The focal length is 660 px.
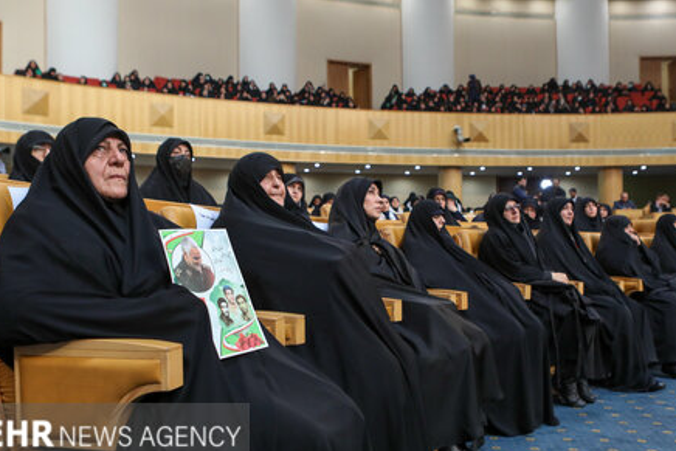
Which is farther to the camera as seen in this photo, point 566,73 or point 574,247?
point 566,73

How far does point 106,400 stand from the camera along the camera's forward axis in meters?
1.42

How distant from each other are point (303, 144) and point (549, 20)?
337 inches

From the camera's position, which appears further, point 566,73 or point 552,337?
point 566,73

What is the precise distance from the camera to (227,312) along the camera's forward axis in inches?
68.2

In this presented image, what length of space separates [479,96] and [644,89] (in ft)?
13.2

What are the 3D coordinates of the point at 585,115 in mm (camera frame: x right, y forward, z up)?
(5612, 14850, 2499)

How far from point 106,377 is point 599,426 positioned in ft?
8.86

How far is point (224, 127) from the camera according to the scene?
43.0 feet

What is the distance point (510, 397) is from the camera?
3.29 meters

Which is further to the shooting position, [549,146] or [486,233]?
[549,146]

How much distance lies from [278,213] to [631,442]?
2.00 metres

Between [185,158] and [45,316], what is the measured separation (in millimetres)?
2988

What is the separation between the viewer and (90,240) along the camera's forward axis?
1669 mm

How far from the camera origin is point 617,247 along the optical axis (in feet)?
15.9

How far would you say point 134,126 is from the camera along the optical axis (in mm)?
12216

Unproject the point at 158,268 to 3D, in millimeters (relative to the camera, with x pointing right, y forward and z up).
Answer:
(-457, 1740, -113)

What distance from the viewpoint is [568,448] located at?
9.64ft

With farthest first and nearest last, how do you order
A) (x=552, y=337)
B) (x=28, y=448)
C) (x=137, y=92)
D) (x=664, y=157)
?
(x=664, y=157)
(x=137, y=92)
(x=552, y=337)
(x=28, y=448)

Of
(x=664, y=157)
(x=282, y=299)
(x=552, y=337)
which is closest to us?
(x=282, y=299)

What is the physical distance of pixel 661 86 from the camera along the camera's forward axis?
59.4ft

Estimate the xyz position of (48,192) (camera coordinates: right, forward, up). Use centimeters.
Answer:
(-71, 171, 8)

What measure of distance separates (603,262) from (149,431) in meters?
4.20
